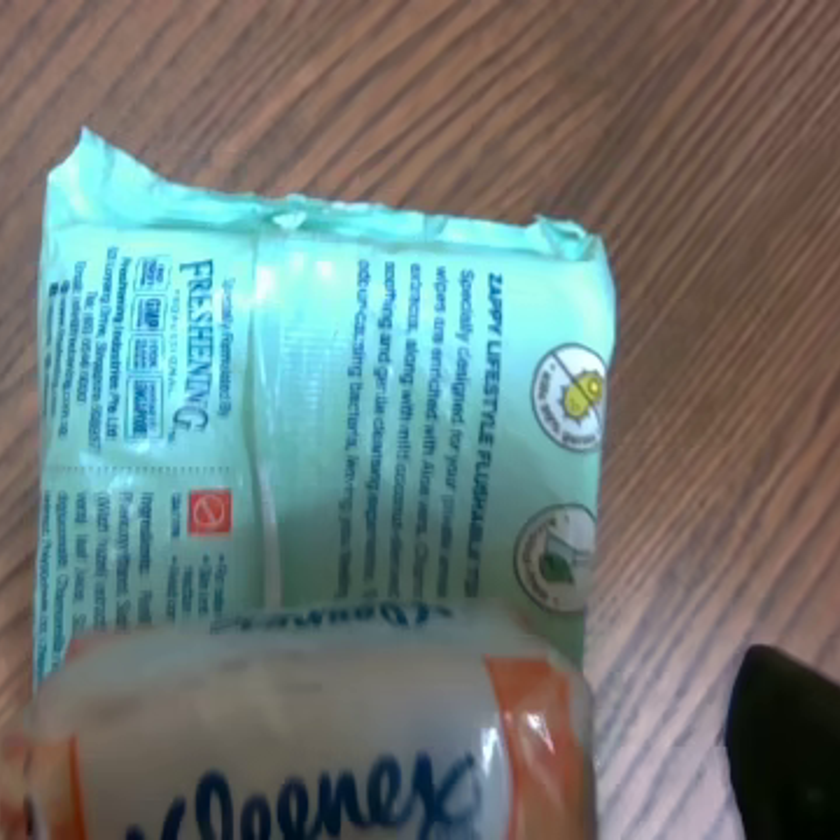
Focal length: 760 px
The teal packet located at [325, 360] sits 4.2 cm from the gripper's fingertips.
